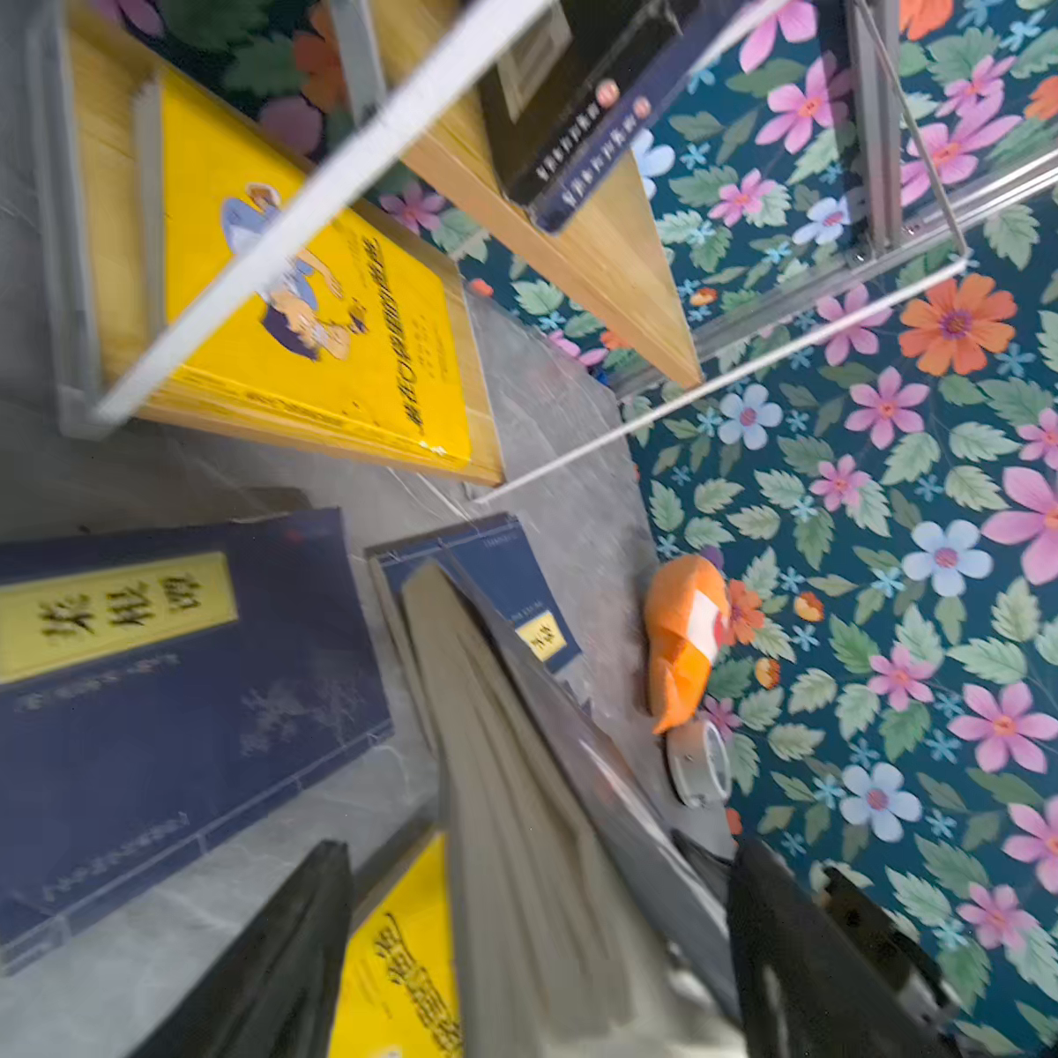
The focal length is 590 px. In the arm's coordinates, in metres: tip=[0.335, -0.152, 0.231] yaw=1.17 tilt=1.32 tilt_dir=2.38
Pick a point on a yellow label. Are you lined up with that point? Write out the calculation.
Yellow label: pixel (58, 622)
Where the gripper would land, going straight down: (4, 962)
Offset right in the picture ≈ -0.035 m (measured in the arm's xy plane; from this camera angle, the point appears right of the landing spot)
Offset up in the picture ≈ 0.095 m
Picture right, in the arm's axes = (cos(yaw), sin(yaw)) = (cos(1.17), sin(1.17)) = (0.390, 0.921)
Picture up, in the arm's axes = (-sin(yaw), cos(yaw)) = (-0.921, 0.390)
Move = offset right × picture right + offset up × picture up = -0.035 × (0.390, 0.921) + 0.095 × (-0.921, 0.390) = (-0.101, 0.005) m
Target = tip + move = (0.335, -0.152) + (-0.101, 0.005) = (0.234, -0.147) m
Length of the move = √((-0.101)² + 0.005²) = 0.101 m
Lined up (within 0.02 m)? 0.101 ≥ 0.02, so no
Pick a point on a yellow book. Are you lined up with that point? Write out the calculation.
Yellow book: pixel (334, 350)
Where the gripper would land, going straight down: (4, 962)
Offset right in the picture ≈ 0.013 m
Offset up in the picture ≈ 0.272 m
Picture right, in the arm's axes = (cos(yaw), sin(yaw)) = (cos(1.17), sin(1.17)) = (0.390, 0.921)
Picture up, in the arm's axes = (-sin(yaw), cos(yaw)) = (-0.921, 0.390)
Move = offset right × picture right + offset up × picture up = 0.013 × (0.390, 0.921) + 0.272 × (-0.921, 0.390) = (-0.245, 0.118) m
Target = tip + move = (0.335, -0.152) + (-0.245, 0.118) = (0.090, -0.034) m
Length of the move = √((-0.245)² + 0.118²) = 0.272 m
Lined up (within 0.02 m)? 0.272 ≥ 0.02, so no
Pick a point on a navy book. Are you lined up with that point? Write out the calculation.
Navy book: pixel (146, 677)
Where the gripper would land, going straight down: (4, 962)
Offset right in the picture ≈ 0.003 m
Offset up in the picture ≈ 0.091 m
Picture right, in the arm's axes = (cos(yaw), sin(yaw)) = (cos(1.17), sin(1.17)) = (0.390, 0.921)
Picture up, in the arm's axes = (-sin(yaw), cos(yaw)) = (-0.921, 0.390)
Move = offset right × picture right + offset up × picture up = 0.003 × (0.390, 0.921) + 0.091 × (-0.921, 0.390) = (-0.083, 0.038) m
Target = tip + move = (0.335, -0.152) + (-0.083, 0.038) = (0.252, -0.114) m
Length of the move = √((-0.083)² + 0.038²) = 0.091 m
Lined up (within 0.02 m)? 0.091 ≥ 0.02, so no
